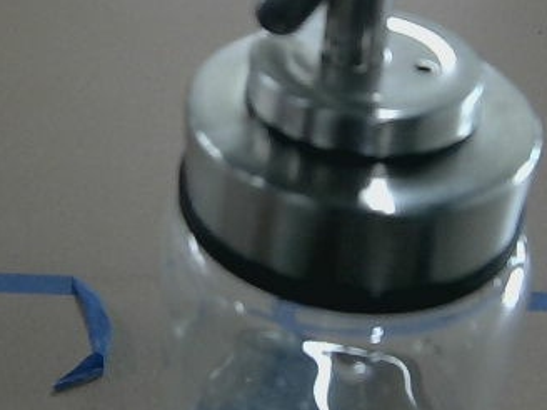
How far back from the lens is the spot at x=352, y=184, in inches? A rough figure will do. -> The depth is 6 in.
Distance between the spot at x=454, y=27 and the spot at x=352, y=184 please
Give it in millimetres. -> 385 mm or so.
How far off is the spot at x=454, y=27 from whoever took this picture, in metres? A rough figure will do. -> Somewhere near 0.51 m.
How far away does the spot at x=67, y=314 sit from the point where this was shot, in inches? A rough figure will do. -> I'd say 12 in.
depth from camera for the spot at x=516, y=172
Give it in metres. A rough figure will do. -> I'd estimate 0.18 m.
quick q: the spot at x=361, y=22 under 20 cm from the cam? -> Yes.
